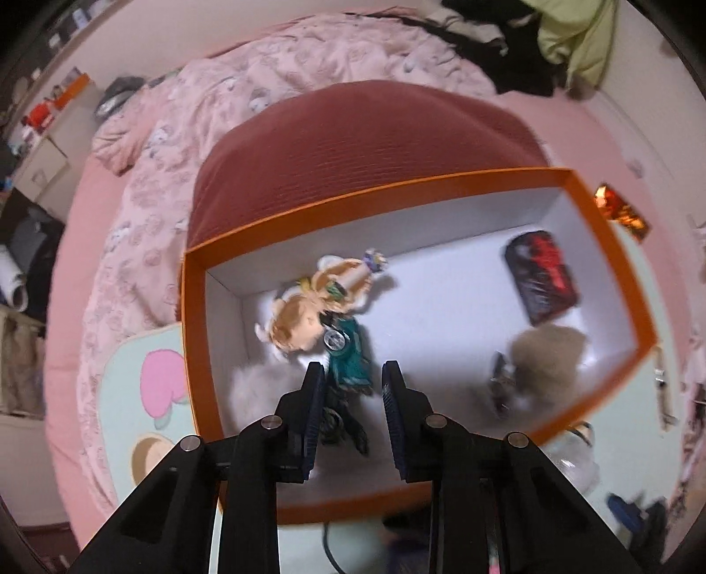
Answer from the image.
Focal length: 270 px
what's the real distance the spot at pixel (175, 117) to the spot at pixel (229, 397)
57.6 cm

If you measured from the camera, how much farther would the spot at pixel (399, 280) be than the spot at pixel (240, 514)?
14.1 cm

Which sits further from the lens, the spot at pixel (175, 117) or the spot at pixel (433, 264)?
the spot at pixel (175, 117)

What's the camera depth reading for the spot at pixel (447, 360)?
16.1 cm

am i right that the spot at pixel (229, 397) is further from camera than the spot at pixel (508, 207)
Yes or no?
no

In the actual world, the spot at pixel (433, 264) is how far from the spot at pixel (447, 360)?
6.6 cm

